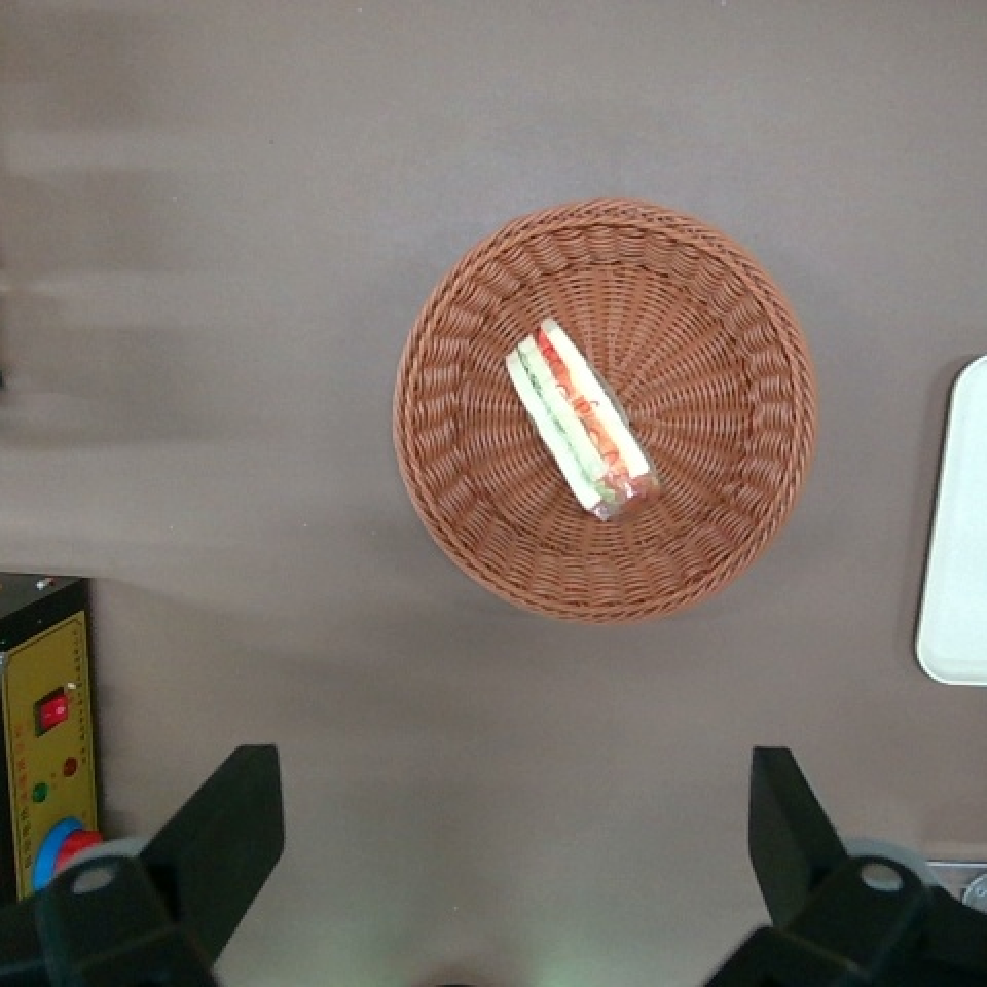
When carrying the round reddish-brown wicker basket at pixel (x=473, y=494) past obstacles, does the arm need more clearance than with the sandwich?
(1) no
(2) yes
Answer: 2
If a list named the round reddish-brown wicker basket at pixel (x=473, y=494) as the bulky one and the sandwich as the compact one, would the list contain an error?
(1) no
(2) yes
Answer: 1
